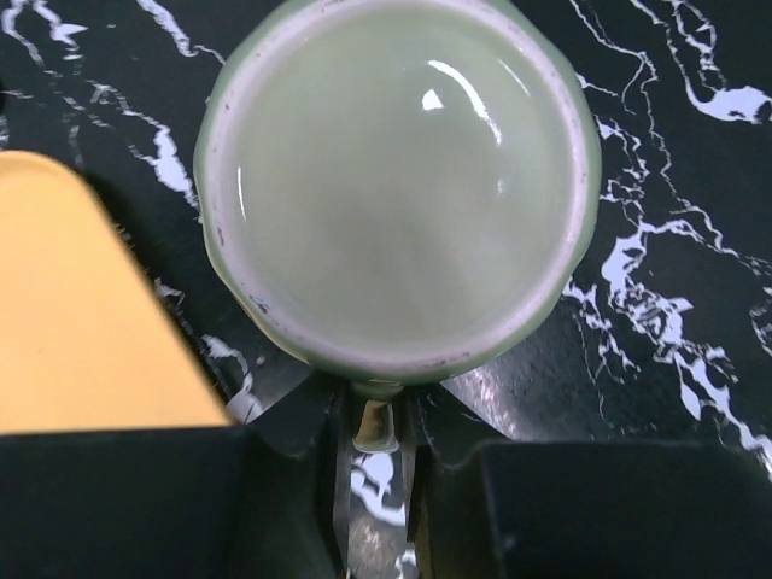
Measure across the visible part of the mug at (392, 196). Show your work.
True size ≈ 7.8 cm
Opposite edges: (199, 196), (597, 196)
Size in pixels = 597 - 199 = 398 px
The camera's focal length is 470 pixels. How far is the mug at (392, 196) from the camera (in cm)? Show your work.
Distance from the camera = focal length · true size / size in pixels = 470 · 7.8 / 398 = 9.2 cm
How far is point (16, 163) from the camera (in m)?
0.188
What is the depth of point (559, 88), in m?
0.088
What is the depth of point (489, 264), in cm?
9.2
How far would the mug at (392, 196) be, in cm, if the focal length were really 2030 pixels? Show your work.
Distance from the camera = focal length · true size / size in pixels = 2030 · 7.8 / 398 = 39.8 cm
